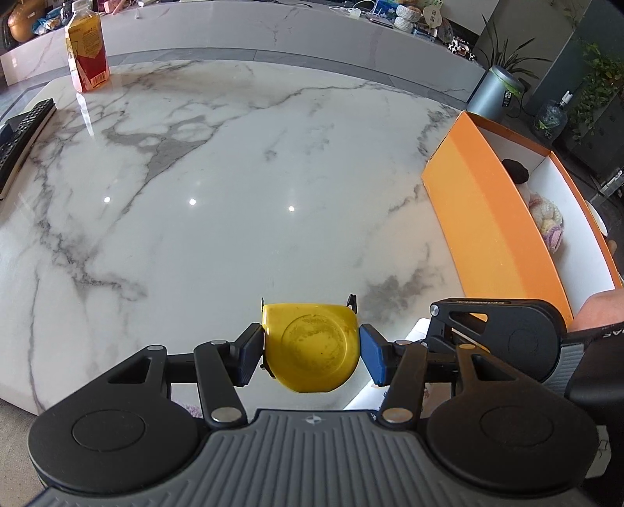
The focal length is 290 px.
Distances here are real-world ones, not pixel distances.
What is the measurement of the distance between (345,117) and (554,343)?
39.1 cm

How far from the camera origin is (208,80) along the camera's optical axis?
0.383 m

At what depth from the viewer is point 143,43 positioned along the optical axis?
3.654 feet

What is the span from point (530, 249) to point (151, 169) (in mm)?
386

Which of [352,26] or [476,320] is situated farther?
[352,26]

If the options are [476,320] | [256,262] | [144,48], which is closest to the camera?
[476,320]

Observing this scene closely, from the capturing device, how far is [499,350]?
13.8cm

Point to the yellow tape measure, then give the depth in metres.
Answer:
[311, 347], 0.137 metres

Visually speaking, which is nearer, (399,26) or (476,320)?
(476,320)

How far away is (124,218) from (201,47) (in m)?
1.606

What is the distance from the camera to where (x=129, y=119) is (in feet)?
1.017

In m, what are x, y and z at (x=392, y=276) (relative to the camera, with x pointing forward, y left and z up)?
(0.275, -0.078, -0.015)

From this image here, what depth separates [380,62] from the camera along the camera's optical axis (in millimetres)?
1404

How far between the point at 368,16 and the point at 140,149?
1679 millimetres

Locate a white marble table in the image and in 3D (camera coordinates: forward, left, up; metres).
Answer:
[218, 203], at (0.273, 0.092, 0.057)

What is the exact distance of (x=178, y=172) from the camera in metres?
0.282

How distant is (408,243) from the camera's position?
301 millimetres

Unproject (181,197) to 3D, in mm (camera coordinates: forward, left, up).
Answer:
(268, 131, 63)

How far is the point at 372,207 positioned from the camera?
0.314 metres
